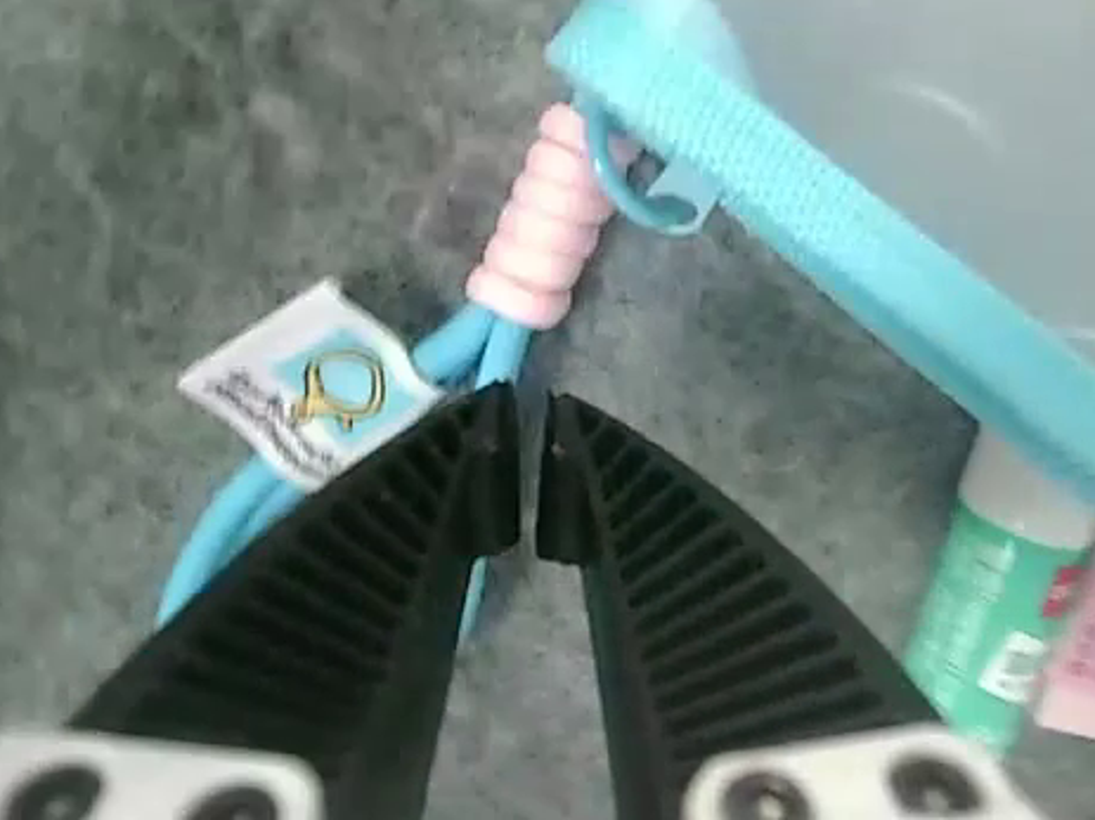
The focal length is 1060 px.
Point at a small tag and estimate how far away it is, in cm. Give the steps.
Position in the image: (318, 384)
Opposite edges: (243, 434), (394, 333)
Apparent size = √((394 - 243)² + (434 - 333)²) = 182 px
Real size ≈ 2.9 cm
Depth = focal length × real size / apparent size = 1060 × 2.9 / 182 = 16.9 cm
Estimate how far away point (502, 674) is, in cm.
18.2
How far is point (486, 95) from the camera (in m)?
0.16
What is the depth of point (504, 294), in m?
0.16
